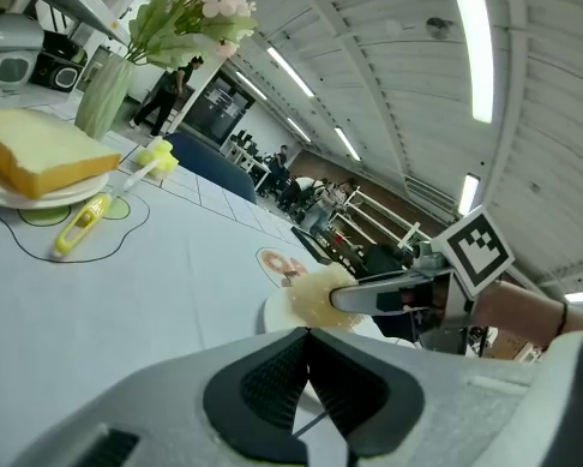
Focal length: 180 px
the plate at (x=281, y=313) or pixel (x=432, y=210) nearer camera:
The plate at (x=281, y=313).
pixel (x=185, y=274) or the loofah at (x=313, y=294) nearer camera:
Pixel (x=185, y=274).
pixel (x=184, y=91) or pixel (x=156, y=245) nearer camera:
Pixel (x=156, y=245).
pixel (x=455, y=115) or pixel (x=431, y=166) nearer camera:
Pixel (x=455, y=115).
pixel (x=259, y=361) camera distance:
63 mm.
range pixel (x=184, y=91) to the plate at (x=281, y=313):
5279 mm.
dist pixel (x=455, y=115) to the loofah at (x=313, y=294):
2950 mm.
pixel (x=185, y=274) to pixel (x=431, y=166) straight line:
4085 mm.
